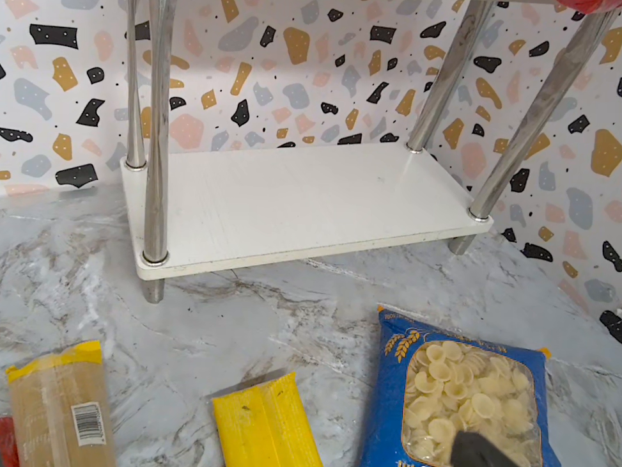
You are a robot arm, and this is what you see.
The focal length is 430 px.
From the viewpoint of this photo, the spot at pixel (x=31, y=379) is 35.3 cm away.
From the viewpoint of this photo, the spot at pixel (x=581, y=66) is 52.0 cm away.
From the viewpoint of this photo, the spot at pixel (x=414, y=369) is 47.1 cm away.
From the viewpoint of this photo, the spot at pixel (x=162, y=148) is 35.9 cm away.
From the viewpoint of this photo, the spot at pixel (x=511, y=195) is 82.5 cm away.
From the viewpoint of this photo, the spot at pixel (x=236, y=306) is 51.5 cm away.
